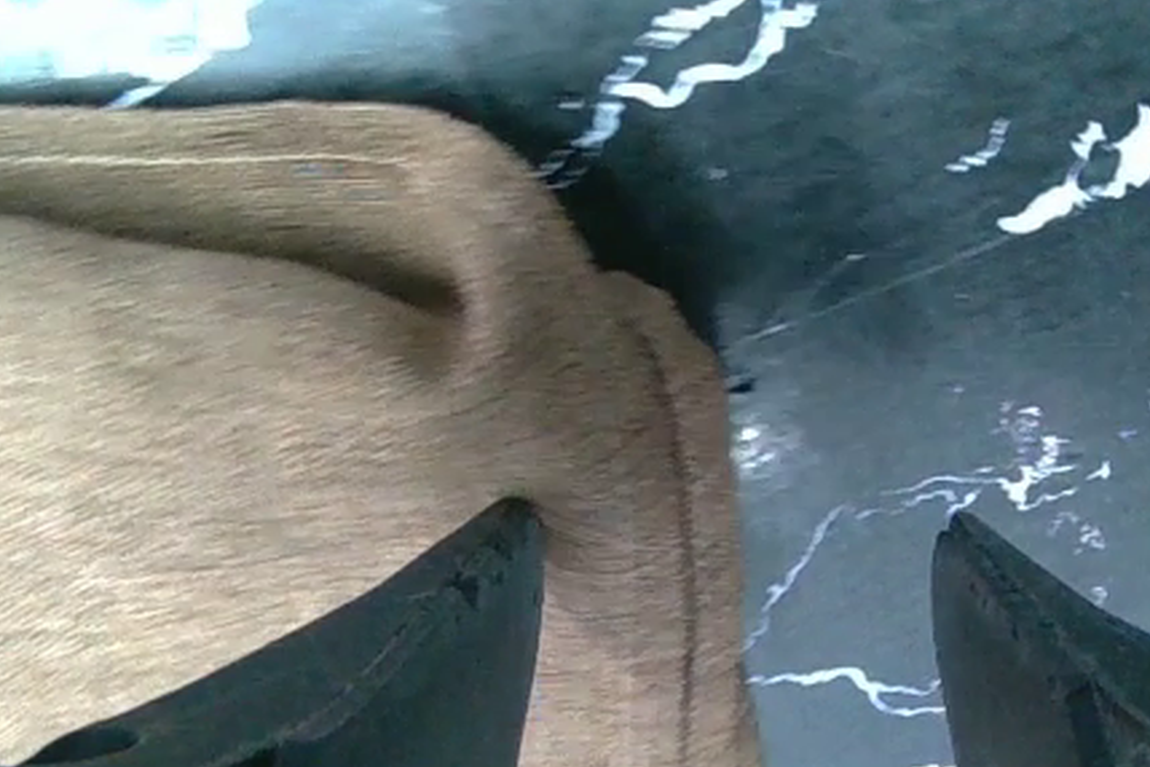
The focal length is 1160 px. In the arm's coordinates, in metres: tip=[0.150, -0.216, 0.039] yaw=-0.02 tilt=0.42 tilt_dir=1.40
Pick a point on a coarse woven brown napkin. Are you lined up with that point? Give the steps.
Coarse woven brown napkin: pixel (97, 376)
Where the gripper would land: (724, 444)
Error right in the image: about -0.082 m
Error up in the image: about 0.017 m
Image right, in the arm's axes = (cos(yaw), sin(yaw)) = (cos(-0.02), sin(-0.02)) = (1.000, -0.020)
Image up, in the arm's axes = (-sin(yaw), cos(yaw)) = (0.020, 1.000)
Move = error right * image right + error up * image up = -0.082 * (1.000, -0.020) + 0.017 * (0.020, 1.000) = (-0.082, 0.019) m
Target = tip + move = (0.150, -0.216) + (-0.082, 0.019) = (0.068, -0.197) m
Distance to move = sqrt((-0.082)^2 + 0.019^2) = 0.084 m
Lined up (within 0.02 m)? 0.084 >= 0.02, so no
